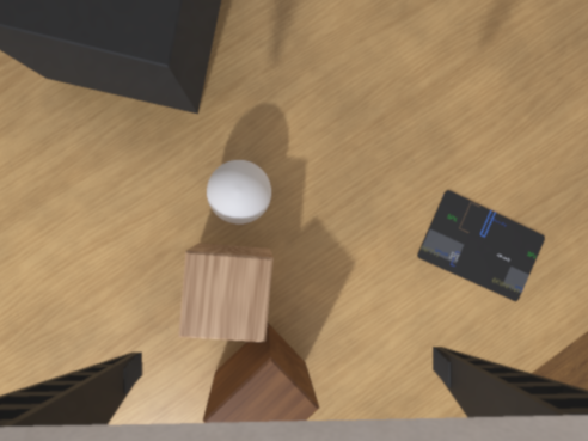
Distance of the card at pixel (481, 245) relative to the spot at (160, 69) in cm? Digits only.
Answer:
23.7
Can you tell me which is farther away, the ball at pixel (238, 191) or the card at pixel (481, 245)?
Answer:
card
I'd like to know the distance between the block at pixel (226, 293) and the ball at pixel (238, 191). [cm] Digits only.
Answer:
5.7
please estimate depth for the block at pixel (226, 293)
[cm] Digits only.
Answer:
20.0
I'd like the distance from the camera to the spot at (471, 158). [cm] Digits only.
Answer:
26.2
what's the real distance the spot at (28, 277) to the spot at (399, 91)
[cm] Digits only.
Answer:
27.9
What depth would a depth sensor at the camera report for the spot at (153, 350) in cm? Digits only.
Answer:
24.4
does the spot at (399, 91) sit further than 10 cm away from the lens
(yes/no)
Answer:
Yes
